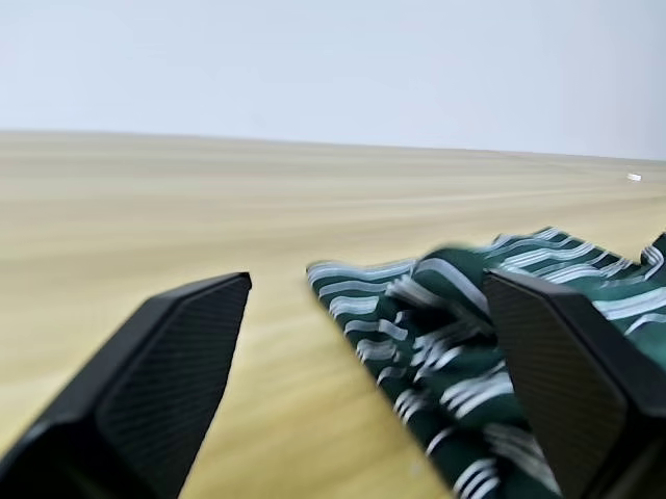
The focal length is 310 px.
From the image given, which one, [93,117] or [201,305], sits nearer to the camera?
[201,305]

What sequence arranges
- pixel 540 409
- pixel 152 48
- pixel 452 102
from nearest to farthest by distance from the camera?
pixel 540 409 < pixel 152 48 < pixel 452 102

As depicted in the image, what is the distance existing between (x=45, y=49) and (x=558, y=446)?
640 millimetres

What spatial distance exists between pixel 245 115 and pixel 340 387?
1.738ft

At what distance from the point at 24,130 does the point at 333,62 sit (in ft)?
1.569

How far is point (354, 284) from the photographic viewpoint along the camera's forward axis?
0.213 meters

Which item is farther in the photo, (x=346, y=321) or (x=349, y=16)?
(x=349, y=16)

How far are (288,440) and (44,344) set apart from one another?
0.137 metres

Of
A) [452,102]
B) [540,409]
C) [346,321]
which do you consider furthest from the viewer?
[452,102]

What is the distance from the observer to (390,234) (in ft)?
1.036

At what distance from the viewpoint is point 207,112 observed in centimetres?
51.8

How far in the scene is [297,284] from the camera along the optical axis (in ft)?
0.746

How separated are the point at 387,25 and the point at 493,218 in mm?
425

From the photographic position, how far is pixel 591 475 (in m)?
0.054

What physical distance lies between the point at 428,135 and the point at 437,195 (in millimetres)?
351

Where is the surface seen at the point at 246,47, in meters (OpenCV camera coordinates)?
(-0.148, -0.345, 0.494)

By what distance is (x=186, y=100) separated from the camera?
1.631 feet

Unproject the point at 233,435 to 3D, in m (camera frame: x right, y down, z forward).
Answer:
(-0.045, 0.070, 0.132)

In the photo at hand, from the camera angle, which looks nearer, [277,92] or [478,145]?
[277,92]

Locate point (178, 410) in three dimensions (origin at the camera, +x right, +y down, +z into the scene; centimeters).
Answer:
(-3.2, 2.9, 6.3)

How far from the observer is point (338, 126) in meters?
0.624

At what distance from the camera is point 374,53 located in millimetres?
577

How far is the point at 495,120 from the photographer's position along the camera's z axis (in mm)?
749
